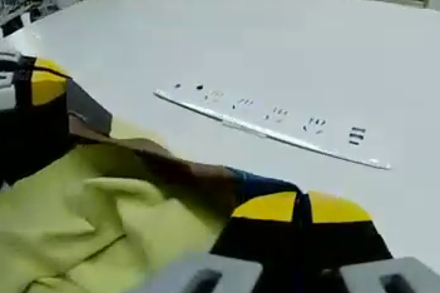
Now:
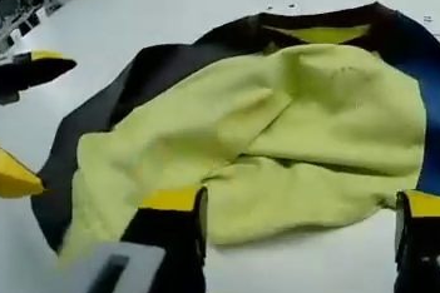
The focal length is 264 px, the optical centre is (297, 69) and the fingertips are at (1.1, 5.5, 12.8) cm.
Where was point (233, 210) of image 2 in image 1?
out of view
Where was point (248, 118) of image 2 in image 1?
[68, 245]
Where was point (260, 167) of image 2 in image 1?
[79, 289]
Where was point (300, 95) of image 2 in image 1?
[126, 235]
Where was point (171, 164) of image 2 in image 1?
[16, 257]
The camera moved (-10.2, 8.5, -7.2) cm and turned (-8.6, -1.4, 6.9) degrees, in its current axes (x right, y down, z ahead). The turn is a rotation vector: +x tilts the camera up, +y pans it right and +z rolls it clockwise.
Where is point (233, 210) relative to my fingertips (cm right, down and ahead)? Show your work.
Same point in image 1: out of view, so can't triangulate
Depth ~ 14.5 cm
Right of the camera ~ -4.0 cm
Down from the camera ~ 8.9 cm
From the fingertips = (right, down, depth) - fingertips = (-4.0, 8.9, 14.5) - (1.1, 5.5, 12.8) = (-5.1, 3.4, 1.7) cm
If I closed now, would that point be between the fingertips? no
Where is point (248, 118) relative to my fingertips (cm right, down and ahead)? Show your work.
Same point in image 1: (68, 245)
Lens distortion: too large to triangulate
Depth ~ 19.4 cm
Right of the camera = (x - centre x) * depth / focal length = (248 - 297) * 19.4 / 264 = -3.6 cm
Down from the camera = (y - centre y) * depth / focal length = (118 - 69) * 19.4 / 264 = 3.6 cm
From the fingertips = (right, down, depth) - fingertips = (-3.6, 3.6, 19.4) - (1.1, 5.5, 12.8) = (-4.7, -1.9, 6.6) cm
If I closed now, would that point be between the fingertips? no
